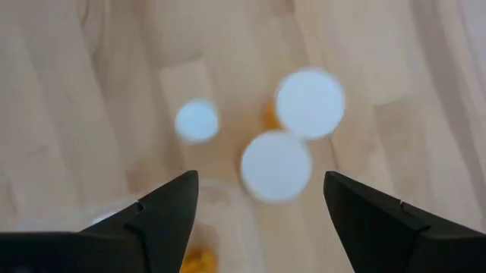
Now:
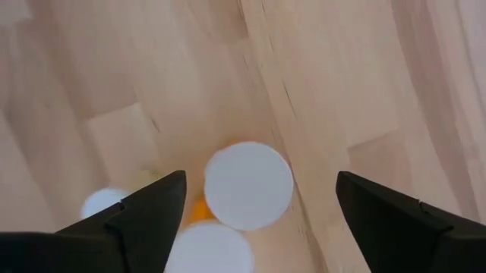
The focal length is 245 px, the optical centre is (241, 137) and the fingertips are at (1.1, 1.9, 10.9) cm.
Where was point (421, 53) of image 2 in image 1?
[431, 32]
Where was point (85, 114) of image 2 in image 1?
[157, 64]
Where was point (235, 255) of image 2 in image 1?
[297, 160]
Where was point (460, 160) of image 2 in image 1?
[465, 124]
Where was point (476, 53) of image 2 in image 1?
[476, 37]
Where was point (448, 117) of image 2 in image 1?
[454, 88]
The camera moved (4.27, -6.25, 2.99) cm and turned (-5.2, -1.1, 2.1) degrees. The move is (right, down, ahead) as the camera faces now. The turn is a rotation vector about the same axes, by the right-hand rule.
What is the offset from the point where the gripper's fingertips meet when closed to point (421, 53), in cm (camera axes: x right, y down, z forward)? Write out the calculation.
Match in image 1: (431, 32)
Lens distortion: small
Without the rotation = (431, 32) rotated by (5.2, 1.1, -2.1) degrees = (443, -5)
Disparity in y = -5 - 53 = -58 px
Pixels from centre = -5 - 137 = -142 px
Depth = (focal length * move down - pixels from centre * move ahead) / disparity = (245 * (-6.25) - (-142) * 2.99) / (-58) = (-1531.25 - (-424.58)) / (-58) = -1106.67 / (-58) = 19.1 cm
Right of the camera ≈ 14.2 cm
Down from the camera ≈ -6.6 cm
Offset = (right, down, depth) - fingertips = (14.2, -6.6, 19.1) - (1.1, 1.9, 10.9) = (13.1, -8.5, 8.2) cm
Would closing now pinch that exact spot? no
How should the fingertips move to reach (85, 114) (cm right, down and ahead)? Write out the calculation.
Match in image 1: (157, 64)
Lens distortion: small
Without the rotation = (157, 64) rotated by (5.2, 1.1, -2.1) degrees = (157, 43)
Disparity in x = 157 - 85 = 72 px
Pixels from centre = 157 - 241 = -84 px
Depth = (focal length * move right - pixels from centre * move ahead) / disparity = (245 * 4.27 - (-84) * 2.99) / 72 = (1046.15 - (-251.16)) / 72 = 1297.31 / 72 = 18.0 cm
Right of the camera ≈ -11.6 cm
Down from the camera ≈ -1.8 cm
Offset = (right, down, depth) - fingertips = (-11.6, -1.8, 18.0) - (1.1, 1.9, 10.9) = (-12.7, -3.7, 7.1) cm
Would closing now pinch that exact spot? no
